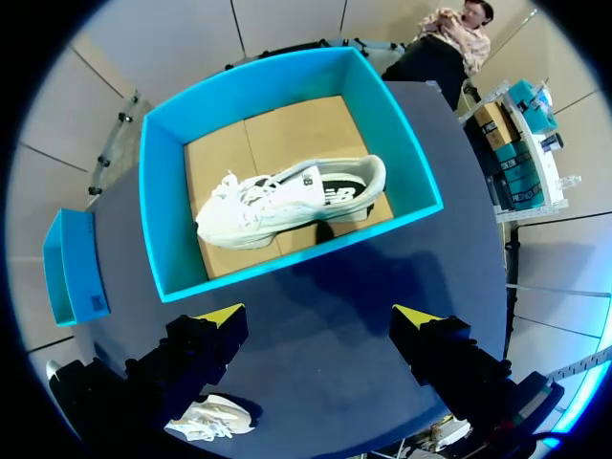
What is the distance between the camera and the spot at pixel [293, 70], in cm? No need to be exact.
25 cm
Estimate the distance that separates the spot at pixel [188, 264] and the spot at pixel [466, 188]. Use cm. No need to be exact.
58 cm
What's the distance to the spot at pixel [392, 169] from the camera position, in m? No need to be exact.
0.30 m
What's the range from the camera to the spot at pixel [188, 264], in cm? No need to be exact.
27 cm
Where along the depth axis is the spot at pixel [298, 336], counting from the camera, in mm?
330 mm
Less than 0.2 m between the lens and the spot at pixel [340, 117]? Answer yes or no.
no
